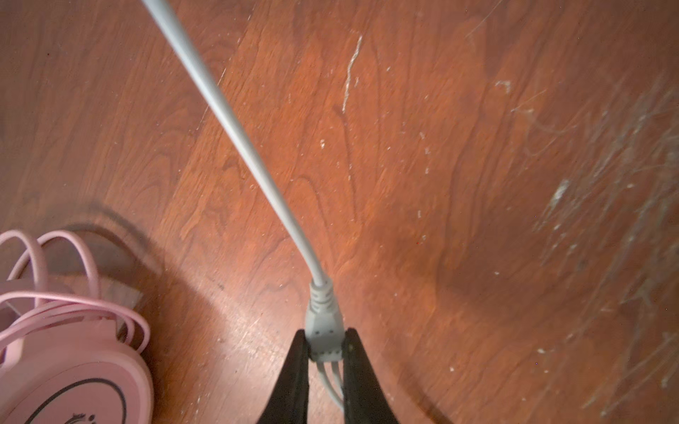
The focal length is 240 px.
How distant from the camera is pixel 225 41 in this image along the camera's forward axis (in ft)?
0.65

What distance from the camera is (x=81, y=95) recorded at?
0.23m

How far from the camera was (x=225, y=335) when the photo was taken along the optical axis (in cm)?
17.7

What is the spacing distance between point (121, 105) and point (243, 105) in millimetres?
129

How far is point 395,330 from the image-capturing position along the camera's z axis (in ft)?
0.49

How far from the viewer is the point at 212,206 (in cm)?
18.9

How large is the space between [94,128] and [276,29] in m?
0.20

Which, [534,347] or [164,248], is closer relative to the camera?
[534,347]

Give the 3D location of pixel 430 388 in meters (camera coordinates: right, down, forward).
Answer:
(0.063, 0.102, 0.142)

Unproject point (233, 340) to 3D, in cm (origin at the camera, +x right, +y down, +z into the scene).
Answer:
(-6.7, 9.2, 17.5)

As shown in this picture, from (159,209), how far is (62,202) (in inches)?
4.68

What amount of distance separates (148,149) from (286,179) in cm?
13.4

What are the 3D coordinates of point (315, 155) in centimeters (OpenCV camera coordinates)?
(-0.7, -3.4, 17.1)

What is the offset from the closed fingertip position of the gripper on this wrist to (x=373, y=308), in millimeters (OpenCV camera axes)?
(32, 11, 59)

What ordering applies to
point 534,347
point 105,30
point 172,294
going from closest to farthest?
point 534,347, point 172,294, point 105,30

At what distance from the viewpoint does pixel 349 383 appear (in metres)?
0.07

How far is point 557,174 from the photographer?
13.5 centimetres

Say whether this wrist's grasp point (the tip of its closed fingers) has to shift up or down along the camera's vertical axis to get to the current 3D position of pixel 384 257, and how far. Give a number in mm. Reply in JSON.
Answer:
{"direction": "up", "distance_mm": 19}

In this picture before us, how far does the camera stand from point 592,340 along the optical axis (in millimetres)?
125

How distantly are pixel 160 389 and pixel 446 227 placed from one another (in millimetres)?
242

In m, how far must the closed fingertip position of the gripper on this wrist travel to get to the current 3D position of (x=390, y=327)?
0.07

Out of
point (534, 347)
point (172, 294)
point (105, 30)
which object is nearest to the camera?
point (534, 347)

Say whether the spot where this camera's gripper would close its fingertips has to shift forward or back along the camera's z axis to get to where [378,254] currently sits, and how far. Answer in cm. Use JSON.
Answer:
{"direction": "forward", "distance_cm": 6.1}

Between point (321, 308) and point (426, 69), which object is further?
point (426, 69)

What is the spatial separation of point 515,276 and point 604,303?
0.04m

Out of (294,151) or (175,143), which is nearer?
(294,151)

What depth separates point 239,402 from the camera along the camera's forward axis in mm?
170
